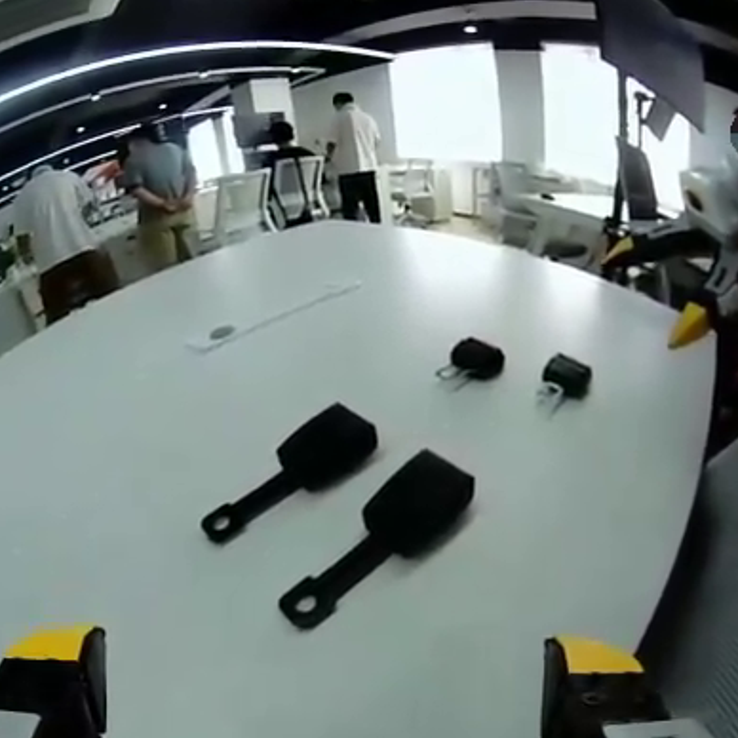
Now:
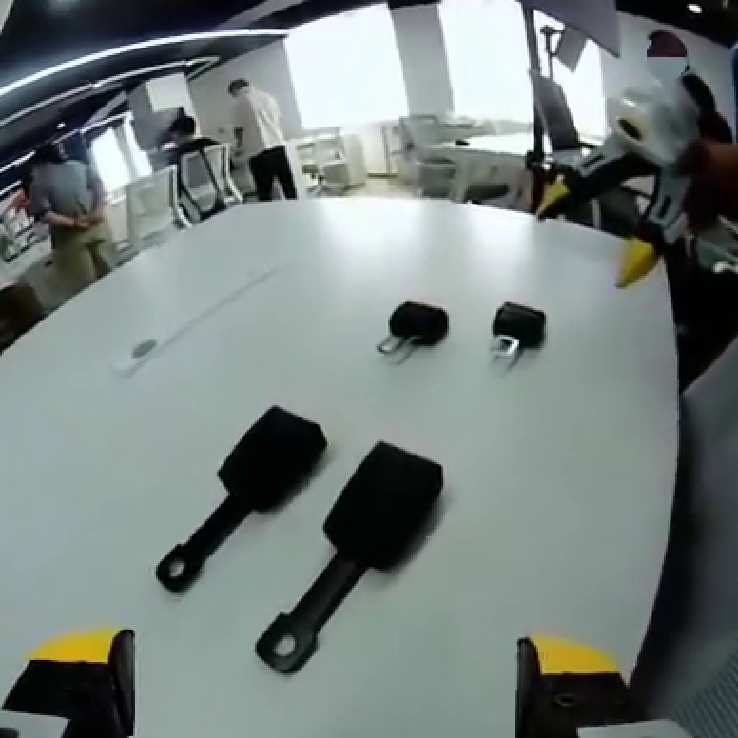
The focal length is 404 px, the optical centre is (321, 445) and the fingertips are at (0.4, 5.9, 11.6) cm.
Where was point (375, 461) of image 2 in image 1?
[418, 464]
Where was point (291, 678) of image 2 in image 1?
[308, 633]
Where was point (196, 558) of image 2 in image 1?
[242, 517]
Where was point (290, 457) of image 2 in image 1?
[343, 448]
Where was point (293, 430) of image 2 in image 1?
[351, 426]
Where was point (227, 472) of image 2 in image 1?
[284, 451]
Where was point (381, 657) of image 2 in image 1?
[392, 630]
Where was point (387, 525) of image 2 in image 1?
[418, 520]
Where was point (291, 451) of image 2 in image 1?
[346, 444]
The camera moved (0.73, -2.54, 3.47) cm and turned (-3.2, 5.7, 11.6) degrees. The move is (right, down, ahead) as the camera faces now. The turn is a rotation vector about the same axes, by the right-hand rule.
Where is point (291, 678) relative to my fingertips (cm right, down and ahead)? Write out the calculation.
In image 1: (308, 633)
Lens distortion: too large to triangulate
Depth by eye ≈ 20.3 cm
Right of the camera ≈ -1.7 cm
Down from the camera ≈ 13.2 cm
Offset = (right, down, depth) − fingertips = (-1.7, 13.2, 20.3) − (0.4, 5.9, 11.6) = (-2.1, 7.3, 8.7) cm
Would closing now pinch that exact spot? no
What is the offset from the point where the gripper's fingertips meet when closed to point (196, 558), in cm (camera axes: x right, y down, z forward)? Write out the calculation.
In image 1: (242, 517)
Lens distortion: too large to triangulate
Depth by eye ≈ 26.4 cm
Right of the camera ≈ -8.7 cm
Down from the camera ≈ 7.8 cm
Offset = (right, down, depth) − fingertips = (-8.7, 7.8, 26.4) − (0.4, 5.9, 11.6) = (-9.1, 1.9, 14.8) cm
Would closing now pinch that exact spot? no
